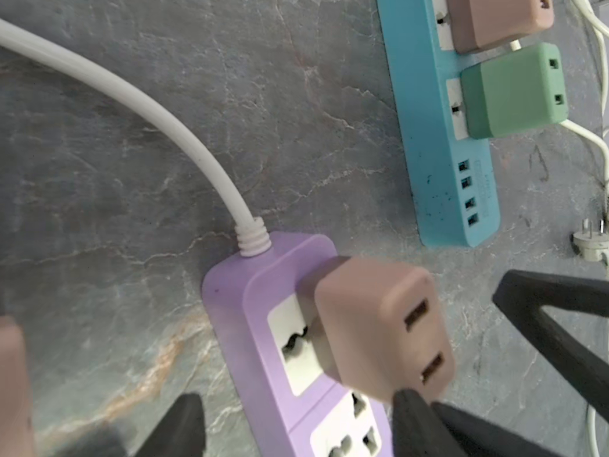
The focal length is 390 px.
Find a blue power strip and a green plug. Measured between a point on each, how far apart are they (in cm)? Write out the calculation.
Blue power strip: at (452, 182), depth ≈ 22.9 cm
Green plug: at (514, 95), depth ≈ 21.5 cm
Difference in the image plane ≈ 5.3 cm
Depth difference = 22.9 − 21.5 = 1.4 cm
Straight-line distance = √(difference in the image plane² + depth difference²) = √(5.3² + 1.4²) = 5.5 cm
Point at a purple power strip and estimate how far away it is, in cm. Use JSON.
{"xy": [247, 286], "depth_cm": 13.7}
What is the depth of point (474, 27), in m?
0.223
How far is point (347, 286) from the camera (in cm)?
13.3
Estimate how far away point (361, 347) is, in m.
0.128
